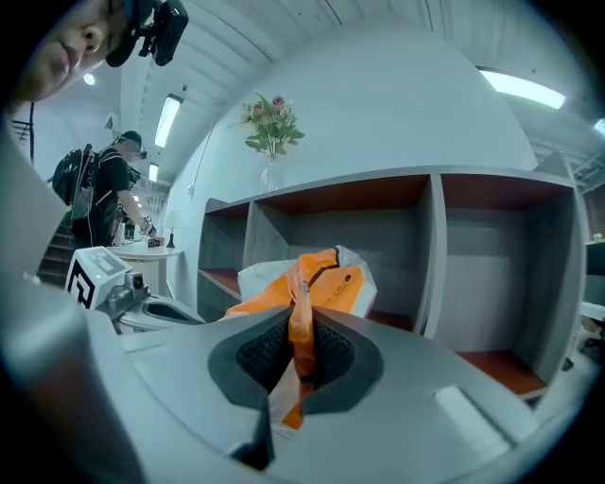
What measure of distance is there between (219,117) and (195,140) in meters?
0.92

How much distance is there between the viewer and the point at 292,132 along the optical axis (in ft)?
1.10

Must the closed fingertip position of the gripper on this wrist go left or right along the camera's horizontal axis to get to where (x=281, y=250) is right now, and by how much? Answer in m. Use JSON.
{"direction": "left", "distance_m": 0.049}

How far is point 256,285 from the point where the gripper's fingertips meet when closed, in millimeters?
124

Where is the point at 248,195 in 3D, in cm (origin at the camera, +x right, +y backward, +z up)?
(-22.3, -54.9, 18.2)

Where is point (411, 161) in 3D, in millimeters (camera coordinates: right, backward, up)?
(228, -235, 165)

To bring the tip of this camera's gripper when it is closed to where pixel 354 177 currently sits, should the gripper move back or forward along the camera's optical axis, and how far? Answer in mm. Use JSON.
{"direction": "forward", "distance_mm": 65}

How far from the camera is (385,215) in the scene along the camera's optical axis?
26.1 cm

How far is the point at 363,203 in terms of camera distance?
0.818ft

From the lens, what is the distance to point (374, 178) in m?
0.16

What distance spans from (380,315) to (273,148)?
0.46m

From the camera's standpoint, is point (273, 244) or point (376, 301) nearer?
point (376, 301)

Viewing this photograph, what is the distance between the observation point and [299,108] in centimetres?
43.1

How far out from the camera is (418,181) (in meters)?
0.14

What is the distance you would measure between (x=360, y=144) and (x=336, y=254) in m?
0.32

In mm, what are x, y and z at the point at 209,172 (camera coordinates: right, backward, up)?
(-705, -910, 507)

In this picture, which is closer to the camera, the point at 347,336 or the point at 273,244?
the point at 347,336

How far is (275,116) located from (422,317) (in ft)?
1.54

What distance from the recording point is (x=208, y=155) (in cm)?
102.7

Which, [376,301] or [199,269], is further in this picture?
[199,269]

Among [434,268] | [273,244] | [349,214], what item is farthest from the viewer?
[273,244]

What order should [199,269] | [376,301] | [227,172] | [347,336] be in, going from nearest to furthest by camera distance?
[347,336] → [376,301] → [199,269] → [227,172]

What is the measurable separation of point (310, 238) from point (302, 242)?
2.7cm

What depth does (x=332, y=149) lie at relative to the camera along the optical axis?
1.119 feet

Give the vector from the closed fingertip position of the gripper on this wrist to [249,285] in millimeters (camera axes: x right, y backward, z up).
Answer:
(-81, -113, -21)

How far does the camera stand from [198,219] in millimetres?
885

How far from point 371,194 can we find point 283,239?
0.24m
